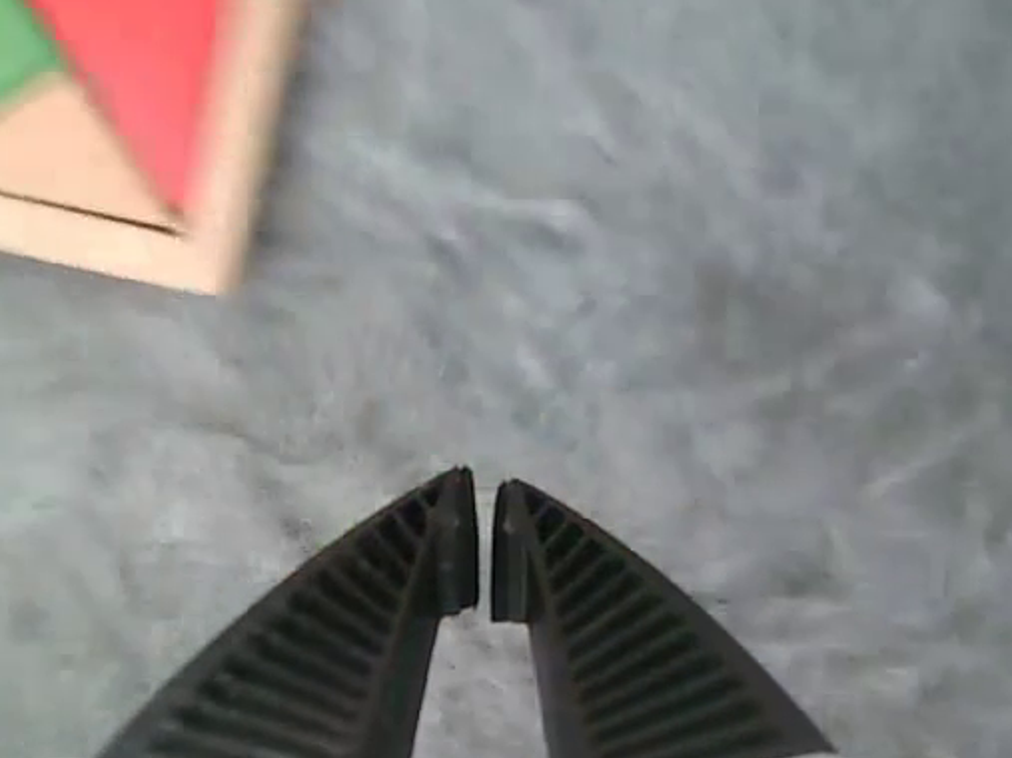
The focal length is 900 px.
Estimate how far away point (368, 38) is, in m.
0.17
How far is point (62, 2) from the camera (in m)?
0.16
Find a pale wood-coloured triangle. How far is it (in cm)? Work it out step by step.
Position in the image: (44, 148)
Edges: (44, 199), (72, 79)
Size in the image = √((72 - 44)² + (199 - 79)²) = 123 px
Physical size ≈ 2.2 cm
Distance = focal length · physical size / size in the image = 900 · 2.2 / 123 = 16.1 cm
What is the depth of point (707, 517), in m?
0.20
